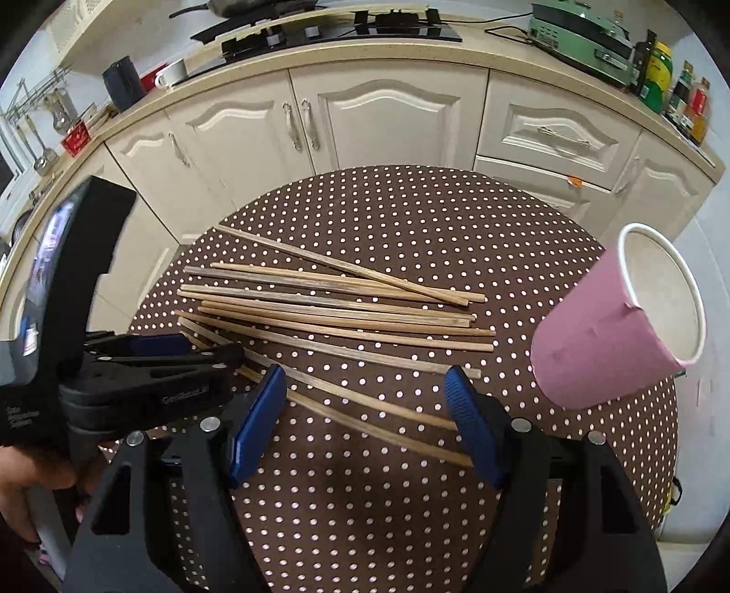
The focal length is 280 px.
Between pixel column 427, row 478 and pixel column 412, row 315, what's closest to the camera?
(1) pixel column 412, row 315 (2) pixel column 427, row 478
(2) pixel column 427, row 478
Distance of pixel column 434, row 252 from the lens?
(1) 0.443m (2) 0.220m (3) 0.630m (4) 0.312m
(2) 0.220m
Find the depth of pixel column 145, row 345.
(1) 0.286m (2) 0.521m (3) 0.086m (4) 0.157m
(4) 0.157m
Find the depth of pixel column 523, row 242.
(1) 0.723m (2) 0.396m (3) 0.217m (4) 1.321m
(3) 0.217m
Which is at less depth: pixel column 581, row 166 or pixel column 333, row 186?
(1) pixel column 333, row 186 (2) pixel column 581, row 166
(1) pixel column 333, row 186
